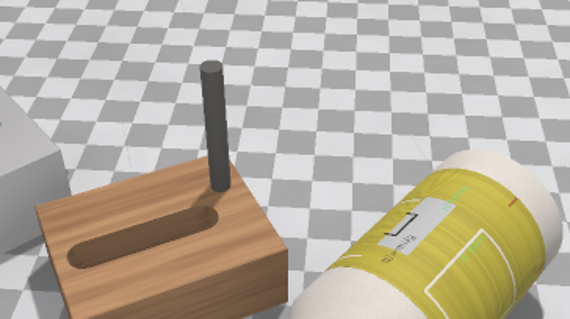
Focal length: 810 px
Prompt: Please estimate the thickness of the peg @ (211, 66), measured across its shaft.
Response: 9 millimeters

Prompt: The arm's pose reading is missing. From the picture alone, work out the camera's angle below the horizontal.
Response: 40°

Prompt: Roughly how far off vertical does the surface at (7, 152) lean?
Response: 90°

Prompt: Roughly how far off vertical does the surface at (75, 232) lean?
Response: 90°

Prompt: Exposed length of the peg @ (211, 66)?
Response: 60 millimeters

